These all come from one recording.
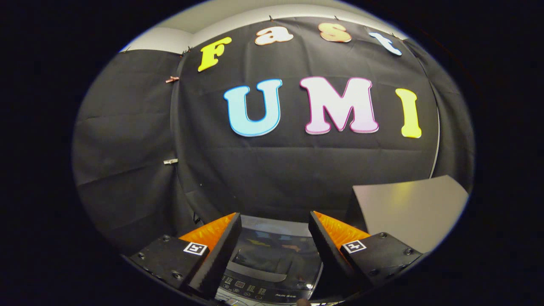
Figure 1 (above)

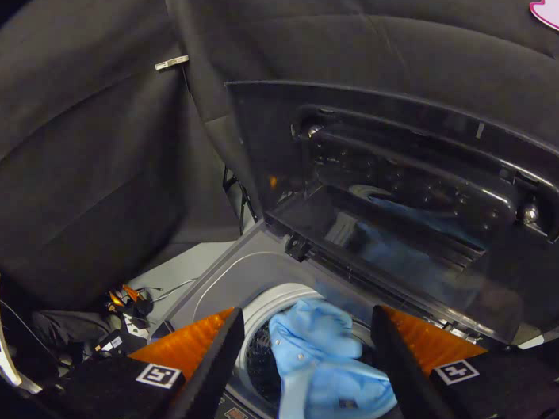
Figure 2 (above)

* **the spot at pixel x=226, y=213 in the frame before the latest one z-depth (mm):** 839
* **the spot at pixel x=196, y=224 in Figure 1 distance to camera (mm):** 920
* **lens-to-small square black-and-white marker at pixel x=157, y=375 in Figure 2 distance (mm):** 67
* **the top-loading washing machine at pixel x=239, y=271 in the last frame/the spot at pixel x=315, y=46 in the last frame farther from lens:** spot at pixel x=315, y=46 in the last frame
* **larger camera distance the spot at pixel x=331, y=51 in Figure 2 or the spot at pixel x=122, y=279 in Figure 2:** spot at pixel x=122, y=279 in Figure 2
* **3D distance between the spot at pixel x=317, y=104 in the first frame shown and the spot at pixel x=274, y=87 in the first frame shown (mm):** 224
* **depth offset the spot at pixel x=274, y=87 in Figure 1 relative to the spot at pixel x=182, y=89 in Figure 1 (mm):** -141
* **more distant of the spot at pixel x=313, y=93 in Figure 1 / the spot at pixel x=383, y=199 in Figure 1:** spot at pixel x=313, y=93 in Figure 1
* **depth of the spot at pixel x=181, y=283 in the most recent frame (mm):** 1133
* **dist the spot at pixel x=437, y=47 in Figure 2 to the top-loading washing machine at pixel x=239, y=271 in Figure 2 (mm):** 484
